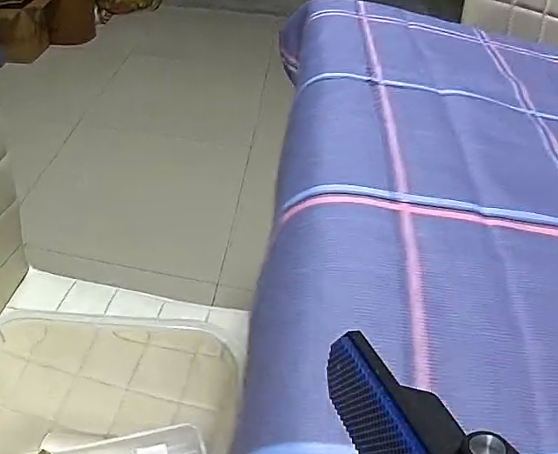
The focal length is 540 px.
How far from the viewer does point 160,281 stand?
127.3 centimetres

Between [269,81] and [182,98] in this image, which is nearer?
[182,98]

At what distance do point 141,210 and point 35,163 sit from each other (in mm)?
406

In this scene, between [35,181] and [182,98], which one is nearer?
[35,181]

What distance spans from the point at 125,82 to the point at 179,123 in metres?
0.37

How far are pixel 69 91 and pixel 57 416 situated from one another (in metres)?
1.65

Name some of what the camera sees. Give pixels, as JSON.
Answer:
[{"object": "clear plastic bin", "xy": [6, 355]}]

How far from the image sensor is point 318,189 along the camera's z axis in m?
0.34

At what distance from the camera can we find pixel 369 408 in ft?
0.33

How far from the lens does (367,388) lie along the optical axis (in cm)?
10.2

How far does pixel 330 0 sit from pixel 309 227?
0.41 m

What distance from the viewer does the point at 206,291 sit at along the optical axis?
1270mm

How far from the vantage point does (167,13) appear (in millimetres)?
2534

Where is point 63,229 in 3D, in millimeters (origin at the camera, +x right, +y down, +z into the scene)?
(-573, 9, 1347)

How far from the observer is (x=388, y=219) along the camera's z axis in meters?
0.32

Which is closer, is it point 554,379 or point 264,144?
point 554,379

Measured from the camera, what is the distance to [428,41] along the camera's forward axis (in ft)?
1.83

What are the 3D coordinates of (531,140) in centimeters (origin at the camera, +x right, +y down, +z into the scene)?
(22.5, -7.0, 42.6)
